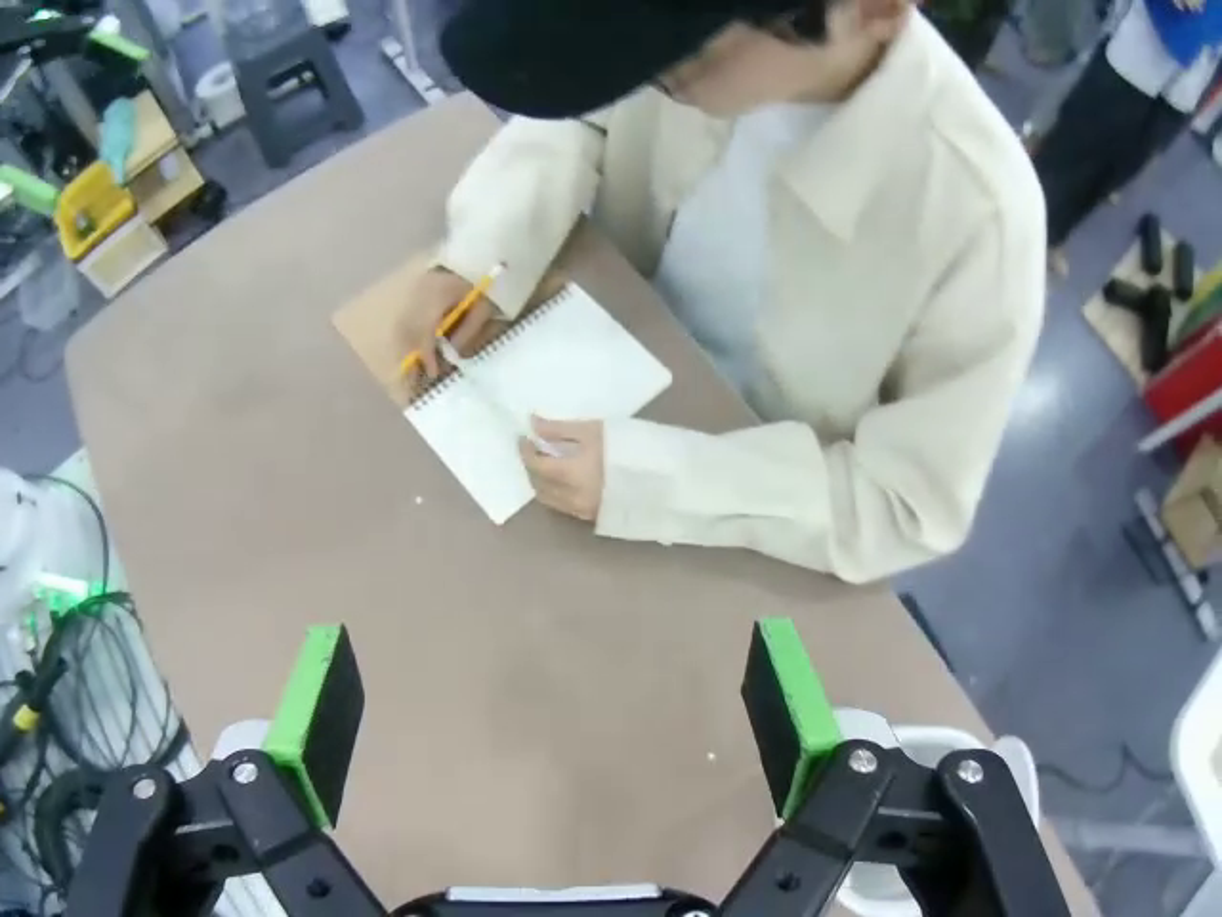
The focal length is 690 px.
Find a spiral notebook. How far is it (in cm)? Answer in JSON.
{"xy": [566, 363], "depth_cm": 63.4}
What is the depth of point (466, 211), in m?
0.599
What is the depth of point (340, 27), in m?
2.004
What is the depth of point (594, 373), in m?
0.632
